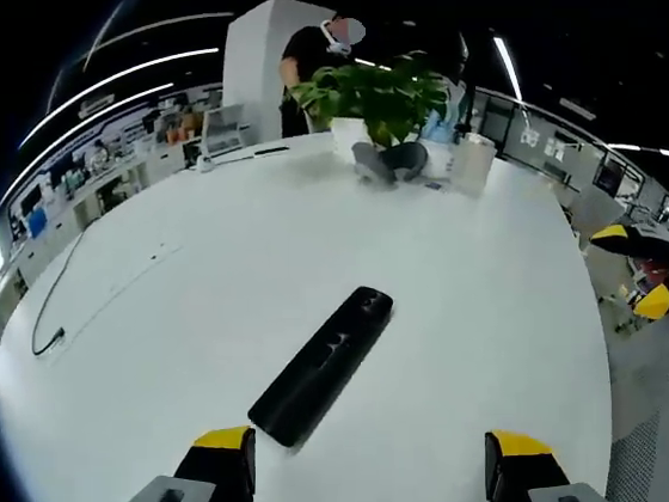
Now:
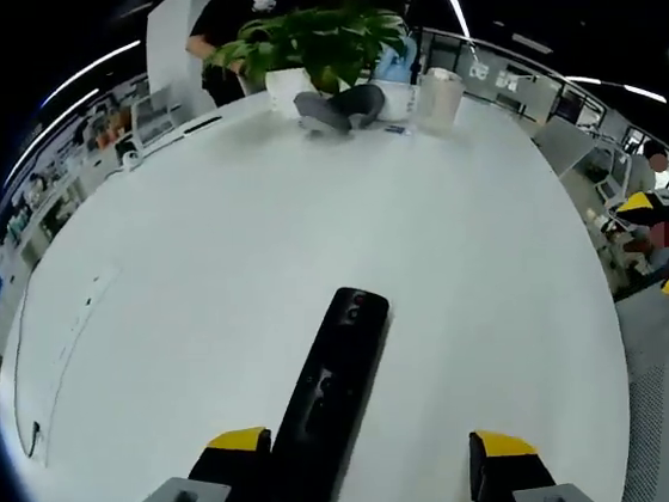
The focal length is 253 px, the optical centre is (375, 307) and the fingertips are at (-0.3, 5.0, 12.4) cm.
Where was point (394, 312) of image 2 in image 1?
[396, 310]
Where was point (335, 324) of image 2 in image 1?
[352, 308]
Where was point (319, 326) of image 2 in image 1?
[337, 309]
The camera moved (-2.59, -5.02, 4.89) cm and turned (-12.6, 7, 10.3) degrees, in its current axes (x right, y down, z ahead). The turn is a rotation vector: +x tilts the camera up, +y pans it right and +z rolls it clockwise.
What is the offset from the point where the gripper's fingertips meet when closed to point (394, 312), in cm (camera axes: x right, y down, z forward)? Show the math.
Same point in image 1: (396, 310)
Lens distortion: small
With the camera's turn undone = (396, 310) rotated by (12.6, -7, -10.3) degrees = (360, 253)
Parallax in y = 253 − 312 = -59 px
Pixels from centre = 253 − 307 = -54 px
Depth = (focal length × move down − pixels from centre × move ahead) ÷ parallax = (253 × (-5.02) − (-54) × 4.89) ÷ (-59) = (-1270.06 − (-264.06)) ÷ (-59) = -1006 ÷ (-59) = 17.1 cm
Right of the camera = (x − centre x) × depth ÷ focal length = (394 − 375) × 17.1 ÷ 253 = 1.3 cm
Down from the camera = (y − centre y) × depth ÷ focal length = (312 − 307) × 17.1 ÷ 253 = 0.3 cm
Offset = (right, down, depth) − fingertips = (1.3, 0.3, 17.1) − (-0.3, 5.0, 12.4) = (1.6, -4.7, 4.7) cm
Between the fingers? no
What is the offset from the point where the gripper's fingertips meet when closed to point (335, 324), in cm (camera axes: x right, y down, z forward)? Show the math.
Same point in image 1: (352, 308)
Lens distortion: small
With the camera's turn undone = (352, 308) rotated by (12.6, -7, -10.3) degrees = (315, 258)
Parallax in y = 258 − 324 = -66 px
Pixels from centre = 258 − 307 = -49 px
Depth = (focal length × move down − pixels from centre × move ahead) ÷ parallax = (253 × (-5.02) − (-49) × 4.89) ÷ (-66) = (-1270.06 − (-239.61)) ÷ (-66) = -1030.45 ÷ (-66) = 15.6 cm
Right of the camera = (x − centre x) × depth ÷ focal length = (335 − 375) × 15.6 ÷ 253 = -2.5 cm
Down from the camera = (y − centre y) × depth ÷ focal length = (324 − 307) × 15.6 ÷ 253 = 1.0 cm
Offset = (right, down, depth) − fingertips = (-2.5, 1.0, 15.6) − (-0.3, 5.0, 12.4) = (-2.2, -4.0, 3.2) cm
Between the fingers? no
